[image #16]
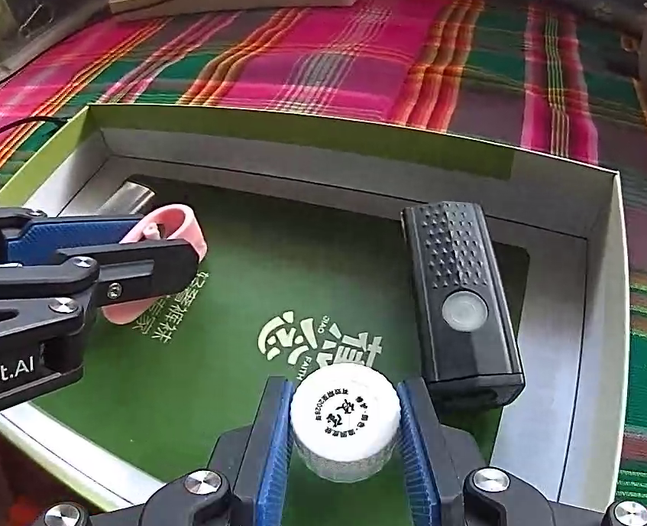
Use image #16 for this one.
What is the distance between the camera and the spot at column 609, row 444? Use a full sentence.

The spot at column 609, row 444 sits 88 mm from the camera.

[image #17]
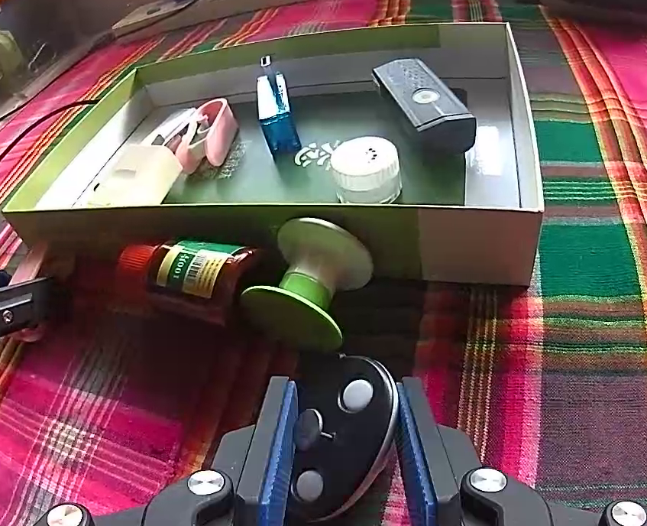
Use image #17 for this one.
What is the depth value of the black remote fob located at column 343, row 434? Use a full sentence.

The black remote fob located at column 343, row 434 appears at a camera distance of 108 mm.

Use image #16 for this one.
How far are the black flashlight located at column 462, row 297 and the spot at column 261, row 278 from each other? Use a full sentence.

distance from the black flashlight located at column 462, row 297 to the spot at column 261, row 278 is roughly 74 mm

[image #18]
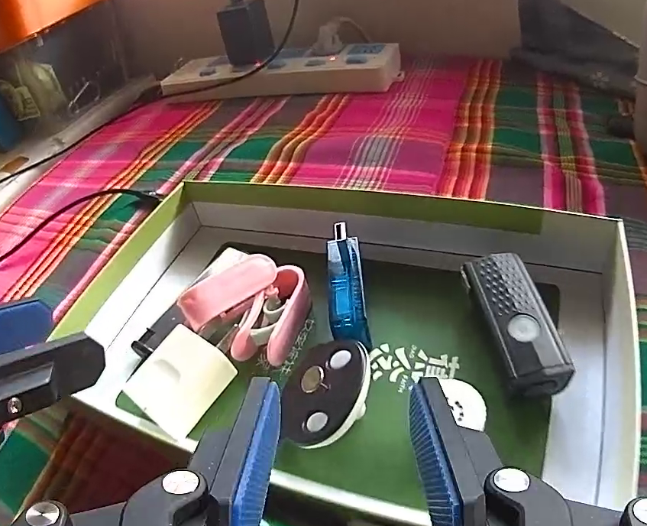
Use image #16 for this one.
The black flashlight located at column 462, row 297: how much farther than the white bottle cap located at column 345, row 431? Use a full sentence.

The depth of the black flashlight located at column 462, row 297 exceeds that of the white bottle cap located at column 345, row 431 by 21 mm.

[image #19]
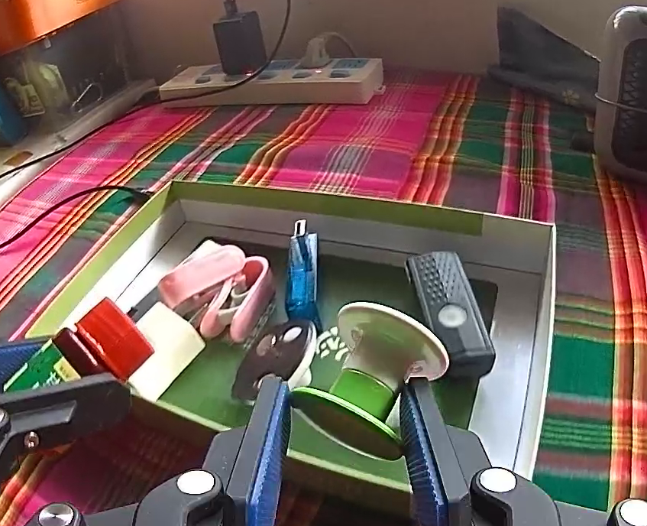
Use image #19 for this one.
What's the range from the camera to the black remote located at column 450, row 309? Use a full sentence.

From the lens, the black remote located at column 450, row 309 is about 201 mm away.

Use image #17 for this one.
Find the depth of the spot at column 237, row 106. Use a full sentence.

The estimated depth of the spot at column 237, row 106 from the camera is 275 mm.

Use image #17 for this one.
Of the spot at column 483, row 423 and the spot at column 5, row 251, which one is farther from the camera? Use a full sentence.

In terms of distance to the camera, between the spot at column 5, row 251 and the spot at column 483, row 423 the larger belongs to the spot at column 5, row 251.

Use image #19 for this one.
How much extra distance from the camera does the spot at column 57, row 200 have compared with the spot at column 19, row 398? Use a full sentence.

Relative to the camera, the spot at column 57, row 200 is deeper than the spot at column 19, row 398 by 277 mm.

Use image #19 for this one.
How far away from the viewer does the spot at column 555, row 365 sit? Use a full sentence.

The image puts the spot at column 555, row 365 at a depth of 198 mm.

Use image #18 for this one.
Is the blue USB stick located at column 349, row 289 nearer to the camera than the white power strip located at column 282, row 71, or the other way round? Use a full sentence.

Between the white power strip located at column 282, row 71 and the blue USB stick located at column 349, row 289, the one more in the foreground is the blue USB stick.

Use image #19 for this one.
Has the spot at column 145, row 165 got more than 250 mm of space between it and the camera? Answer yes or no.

yes

